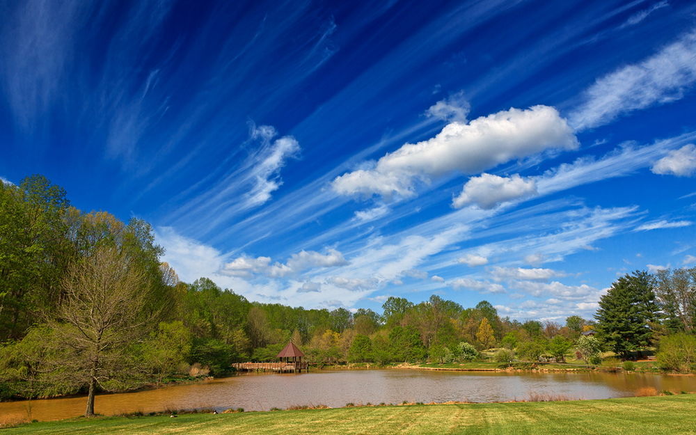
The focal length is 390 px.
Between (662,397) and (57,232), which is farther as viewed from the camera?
(57,232)

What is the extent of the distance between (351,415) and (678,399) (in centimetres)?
1219

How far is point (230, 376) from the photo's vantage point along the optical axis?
51562 mm

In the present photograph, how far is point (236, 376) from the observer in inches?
2096

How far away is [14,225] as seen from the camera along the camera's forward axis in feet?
77.9

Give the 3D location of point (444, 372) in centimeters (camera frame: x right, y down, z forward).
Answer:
(1230, 1980, 4953)

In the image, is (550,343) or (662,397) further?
(550,343)

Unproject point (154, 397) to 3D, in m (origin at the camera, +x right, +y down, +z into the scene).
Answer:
(-13.66, 12.65, 27.36)

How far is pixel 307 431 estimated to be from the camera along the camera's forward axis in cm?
998

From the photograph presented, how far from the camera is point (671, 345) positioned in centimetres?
3397

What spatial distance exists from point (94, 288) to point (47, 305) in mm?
17640

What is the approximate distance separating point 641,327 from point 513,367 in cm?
1463

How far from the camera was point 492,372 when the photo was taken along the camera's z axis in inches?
1845

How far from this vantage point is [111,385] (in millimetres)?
16703

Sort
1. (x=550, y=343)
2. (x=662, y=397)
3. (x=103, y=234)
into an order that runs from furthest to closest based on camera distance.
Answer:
(x=550, y=343), (x=103, y=234), (x=662, y=397)

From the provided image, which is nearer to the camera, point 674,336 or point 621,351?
point 674,336

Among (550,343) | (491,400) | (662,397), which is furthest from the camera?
(550,343)

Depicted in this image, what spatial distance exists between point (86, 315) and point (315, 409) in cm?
1050

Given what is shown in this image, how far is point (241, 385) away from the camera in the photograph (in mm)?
36688

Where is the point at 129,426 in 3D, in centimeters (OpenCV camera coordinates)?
(-687, 655, 1219)

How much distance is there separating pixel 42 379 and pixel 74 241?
1785 cm

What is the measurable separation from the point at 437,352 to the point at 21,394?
175ft

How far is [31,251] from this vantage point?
24.5m
